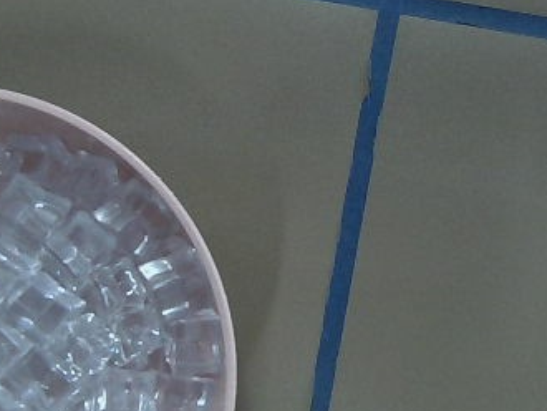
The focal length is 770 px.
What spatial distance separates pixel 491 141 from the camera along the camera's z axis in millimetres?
351

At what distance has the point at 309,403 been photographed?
36.0 centimetres

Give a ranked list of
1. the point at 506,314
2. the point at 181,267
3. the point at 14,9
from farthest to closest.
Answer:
the point at 14,9 > the point at 506,314 > the point at 181,267

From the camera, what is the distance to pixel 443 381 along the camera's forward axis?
35.3cm

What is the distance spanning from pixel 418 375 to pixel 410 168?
0.098 metres

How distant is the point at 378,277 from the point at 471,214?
53 mm

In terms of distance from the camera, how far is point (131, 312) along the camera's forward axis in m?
0.318

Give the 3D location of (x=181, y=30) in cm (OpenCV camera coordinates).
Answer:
(-4.2, -8.2, 36.7)

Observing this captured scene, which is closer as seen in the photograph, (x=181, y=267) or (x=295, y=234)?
(x=181, y=267)

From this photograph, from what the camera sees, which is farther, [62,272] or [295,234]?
[295,234]

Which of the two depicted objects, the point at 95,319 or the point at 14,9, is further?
the point at 14,9

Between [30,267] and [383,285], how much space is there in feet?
0.506

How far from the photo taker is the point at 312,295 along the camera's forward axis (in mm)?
360

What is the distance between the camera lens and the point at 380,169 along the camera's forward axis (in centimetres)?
35.7

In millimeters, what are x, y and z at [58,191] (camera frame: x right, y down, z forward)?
(-85, -5, 317)

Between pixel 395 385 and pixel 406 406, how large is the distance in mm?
12

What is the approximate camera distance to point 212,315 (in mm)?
306

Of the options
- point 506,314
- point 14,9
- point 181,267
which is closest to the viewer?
point 181,267

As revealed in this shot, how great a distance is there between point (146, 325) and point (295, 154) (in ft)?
0.346

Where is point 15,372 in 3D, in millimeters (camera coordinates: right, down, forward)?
(-104, 68, 321)

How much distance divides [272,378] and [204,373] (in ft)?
0.183

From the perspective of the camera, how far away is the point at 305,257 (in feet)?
1.184

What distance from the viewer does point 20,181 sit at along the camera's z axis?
318 mm
